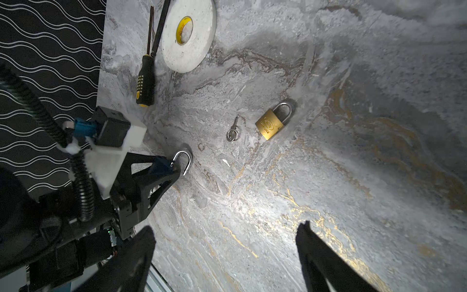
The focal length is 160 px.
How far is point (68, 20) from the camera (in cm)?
47.2
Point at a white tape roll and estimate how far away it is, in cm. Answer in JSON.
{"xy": [184, 57], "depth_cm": 26.3}
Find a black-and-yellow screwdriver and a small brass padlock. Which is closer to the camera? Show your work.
Black-and-yellow screwdriver: pixel (146, 81), depth ≈ 31.2 cm
Small brass padlock: pixel (270, 124), depth ≈ 17.9 cm
Depths: 17.9 < 31.2
Closer: small brass padlock
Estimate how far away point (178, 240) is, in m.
0.281
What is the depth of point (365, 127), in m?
0.141
